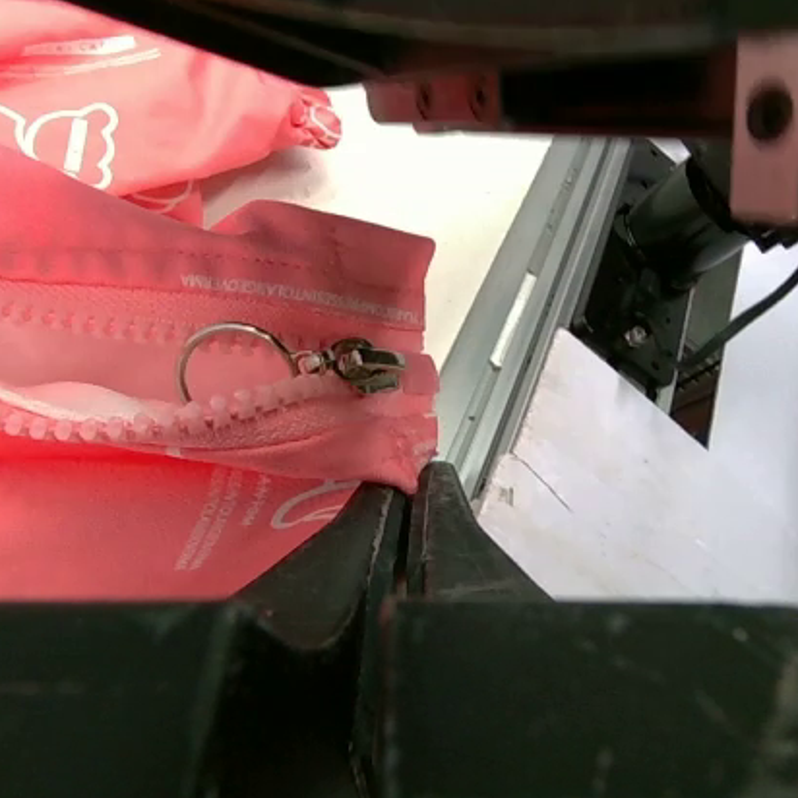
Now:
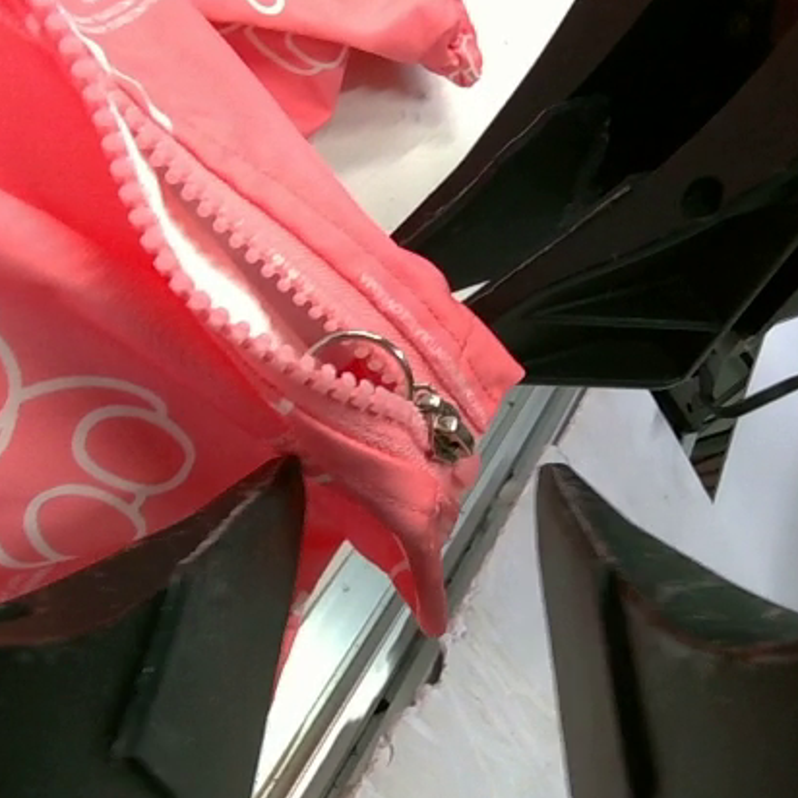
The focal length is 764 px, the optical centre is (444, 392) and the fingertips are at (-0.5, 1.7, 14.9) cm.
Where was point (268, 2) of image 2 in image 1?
[96, 180]
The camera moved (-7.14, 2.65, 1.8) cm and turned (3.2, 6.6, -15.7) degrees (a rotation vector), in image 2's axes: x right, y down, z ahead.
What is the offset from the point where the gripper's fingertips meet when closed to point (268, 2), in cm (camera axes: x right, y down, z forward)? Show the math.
Same point in image 1: (96, 180)
Lens distortion: small
Without the rotation = (96, 180) rotated by (-3.2, -6.6, 15.7) degrees = (61, 113)
Disparity in x = 61 - 268 = -207 px
Pixels from centre = 61 - 444 = -383 px
Depth = (focal length × move right - pixels from centre × move ahead) / disparity = (764 × (-7.14) - (-383) × 1.8) / (-207) = (-5454.96 - (-689.4)) / (-207) = -4765.56 / (-207) = 23.0 cm
Right of the camera ≈ -5.4 cm
Down from the camera ≈ -11.9 cm
From the fingertips = (right, down, depth) - fingertips = (-5.4, -11.9, 23.0) - (-0.5, 1.7, 14.9) = (-4.9, -13.6, 8.1) cm
Between the fingers? no
